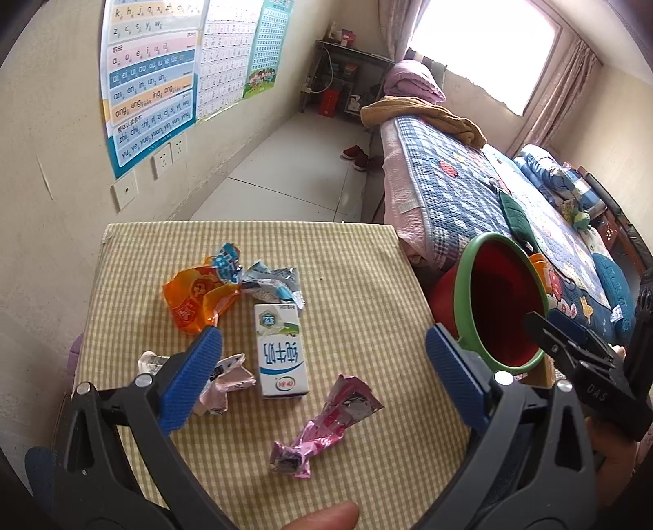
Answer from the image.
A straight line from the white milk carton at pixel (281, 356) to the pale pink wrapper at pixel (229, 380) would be 6 cm long.
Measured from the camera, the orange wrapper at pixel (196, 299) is 27 cm away.
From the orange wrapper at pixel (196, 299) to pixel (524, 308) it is 57 cm.
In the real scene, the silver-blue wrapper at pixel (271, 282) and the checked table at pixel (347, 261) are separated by 15 cm, point to point.
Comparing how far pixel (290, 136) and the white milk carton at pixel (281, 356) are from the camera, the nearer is the white milk carton at pixel (281, 356).
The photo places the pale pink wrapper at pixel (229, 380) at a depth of 22 cm.
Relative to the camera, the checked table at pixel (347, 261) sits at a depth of 41 cm.
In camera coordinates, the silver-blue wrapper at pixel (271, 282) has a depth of 31 cm.
